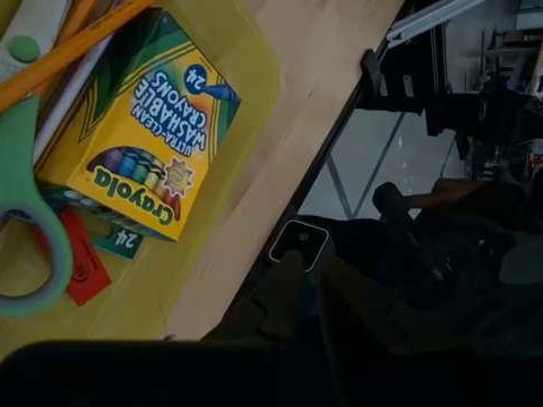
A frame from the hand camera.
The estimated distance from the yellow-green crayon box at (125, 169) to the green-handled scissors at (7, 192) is 5 centimeters.
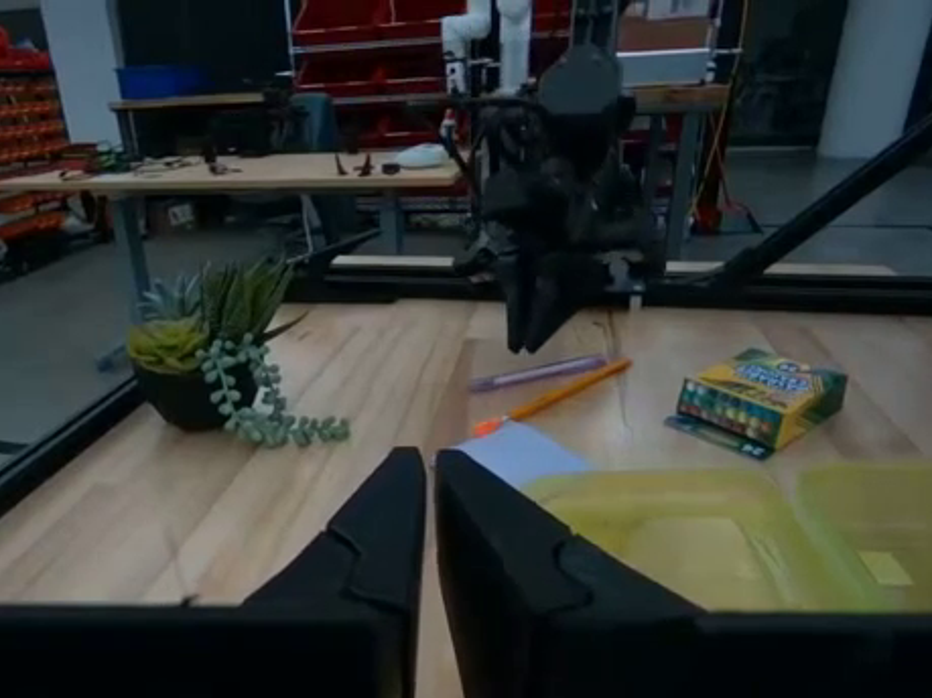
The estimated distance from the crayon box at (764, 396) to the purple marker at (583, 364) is 16 centimeters.
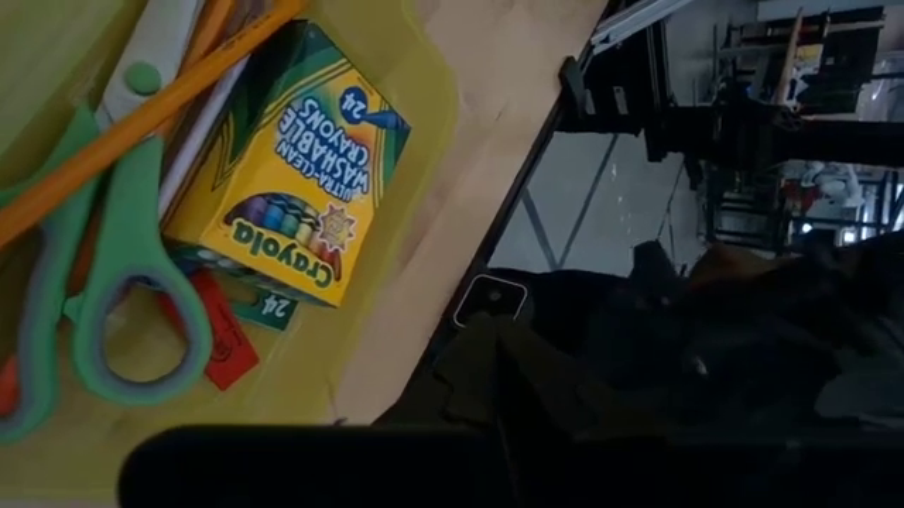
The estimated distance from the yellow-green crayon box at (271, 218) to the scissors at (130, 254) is 5 centimeters.
